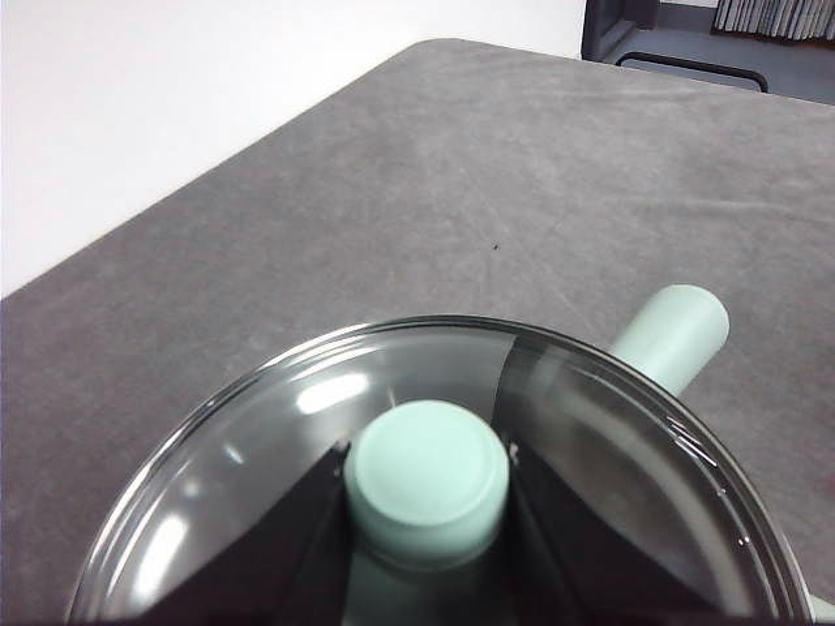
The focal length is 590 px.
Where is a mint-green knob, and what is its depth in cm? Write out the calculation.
Position in the image: (427, 463)
Edge pixels: (427, 401), (427, 569)
Size in pixels = 569 − 401 = 168 px
Actual size ≈ 3.1 cm
Depth = focal length × actual size ÷ size in pixels = 590 × 3.1 ÷ 168 = 10.9 cm
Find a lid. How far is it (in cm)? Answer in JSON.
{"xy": [642, 462], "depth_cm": 17.0}
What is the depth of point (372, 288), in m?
0.428
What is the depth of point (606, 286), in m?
0.421
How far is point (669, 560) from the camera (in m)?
0.154
